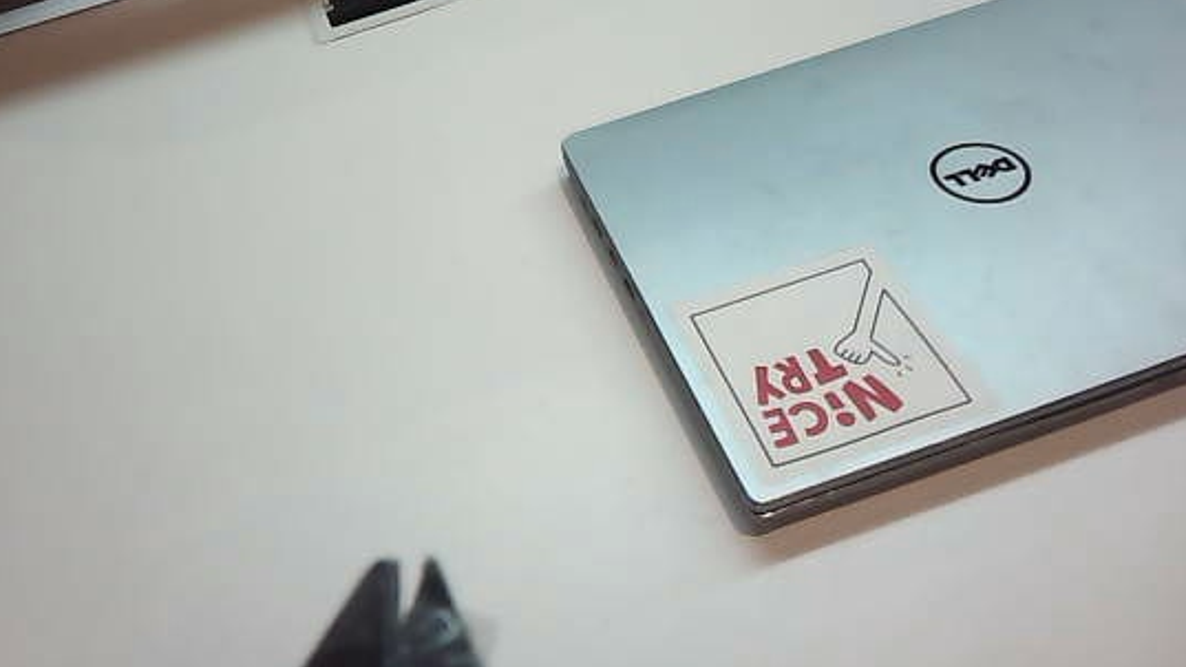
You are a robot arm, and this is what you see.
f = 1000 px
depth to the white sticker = 385 millimeters.
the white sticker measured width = 82 millimeters.
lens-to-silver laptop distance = 419 millimeters.
